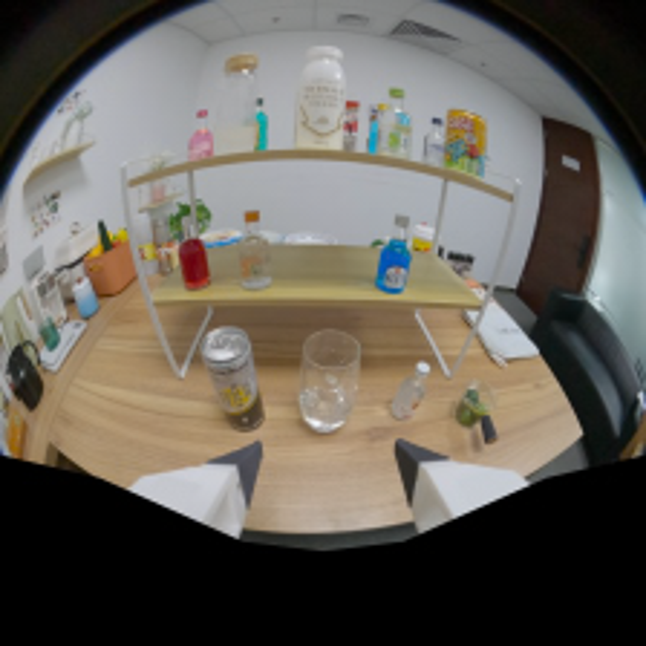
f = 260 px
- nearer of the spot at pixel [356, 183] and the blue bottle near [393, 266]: the blue bottle near [393, 266]
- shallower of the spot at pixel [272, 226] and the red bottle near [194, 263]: the red bottle near [194, 263]
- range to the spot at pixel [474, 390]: 32.3 centimetres
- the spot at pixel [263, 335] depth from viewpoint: 48.6 centimetres
